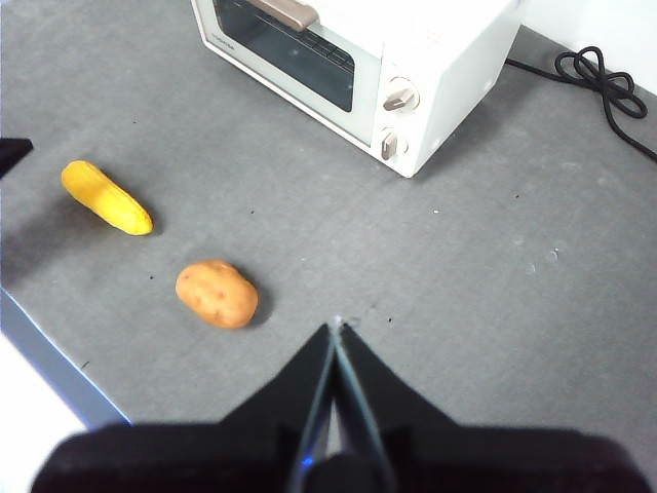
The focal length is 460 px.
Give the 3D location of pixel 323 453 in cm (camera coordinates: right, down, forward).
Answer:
(-0.3, 5.3, 11.8)

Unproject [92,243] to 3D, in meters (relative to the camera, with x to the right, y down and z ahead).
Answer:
(-0.290, -0.001, 0.553)

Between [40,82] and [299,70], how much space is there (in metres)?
0.385

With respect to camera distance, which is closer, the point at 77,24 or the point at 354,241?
the point at 354,241

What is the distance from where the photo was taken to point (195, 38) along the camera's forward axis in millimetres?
707

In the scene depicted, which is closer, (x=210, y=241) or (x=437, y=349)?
(x=437, y=349)

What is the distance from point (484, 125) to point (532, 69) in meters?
0.134

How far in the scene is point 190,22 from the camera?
723 millimetres

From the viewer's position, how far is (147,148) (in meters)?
0.617

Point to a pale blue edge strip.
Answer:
[56, 364]

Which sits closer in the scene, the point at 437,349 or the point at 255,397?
the point at 255,397

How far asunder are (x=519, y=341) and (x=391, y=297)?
14.9cm

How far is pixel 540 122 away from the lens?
0.657 metres

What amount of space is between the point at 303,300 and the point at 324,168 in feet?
0.605

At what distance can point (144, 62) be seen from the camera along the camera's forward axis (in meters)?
0.683

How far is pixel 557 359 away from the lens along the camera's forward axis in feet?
1.676

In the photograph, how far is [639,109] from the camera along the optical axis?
672mm

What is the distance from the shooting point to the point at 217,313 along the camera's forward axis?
476mm
